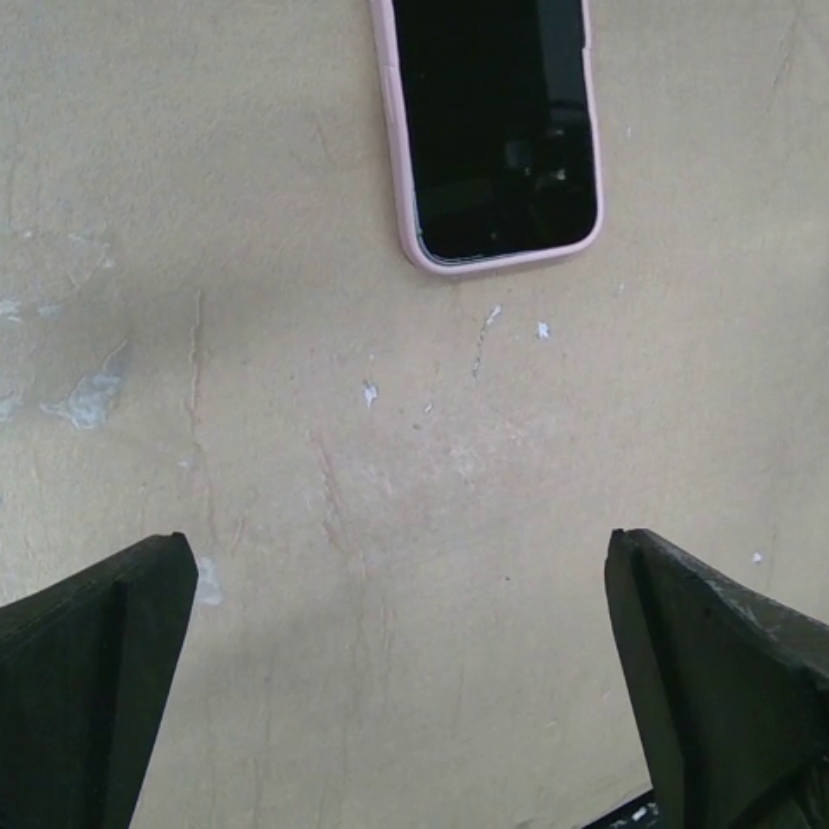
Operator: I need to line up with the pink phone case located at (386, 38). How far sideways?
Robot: 0.9 centimeters left.
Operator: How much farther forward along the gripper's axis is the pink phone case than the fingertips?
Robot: 15.6 centimeters.
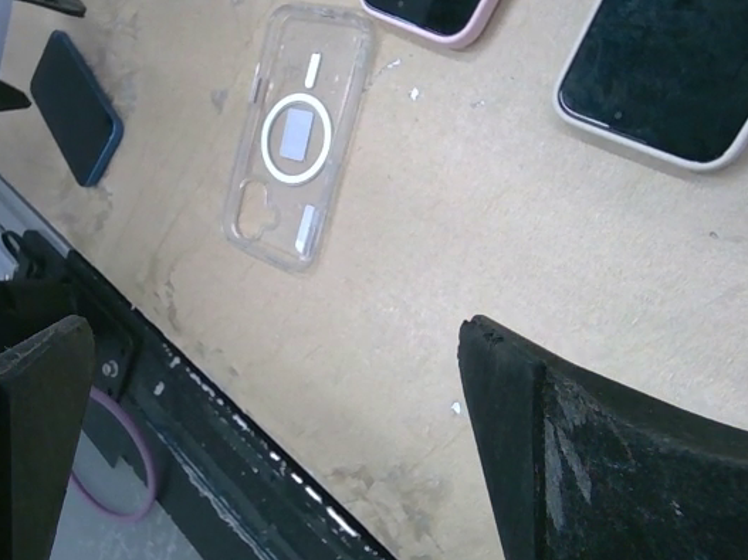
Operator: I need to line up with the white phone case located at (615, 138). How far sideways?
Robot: 13.9 centimeters right.
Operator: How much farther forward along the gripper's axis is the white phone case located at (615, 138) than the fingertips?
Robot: 11.8 centimeters.
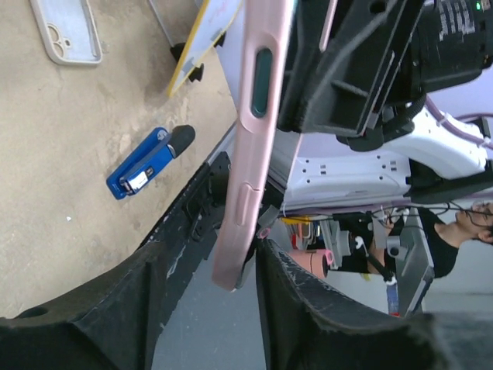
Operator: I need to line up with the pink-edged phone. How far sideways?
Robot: 1.6 centimeters right.
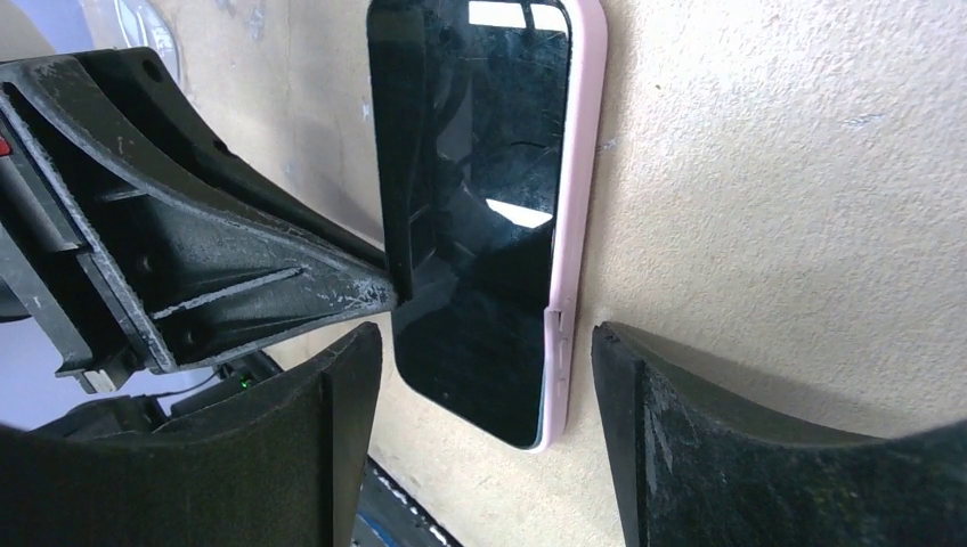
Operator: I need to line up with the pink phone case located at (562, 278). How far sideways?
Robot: 2.2 centimeters right.
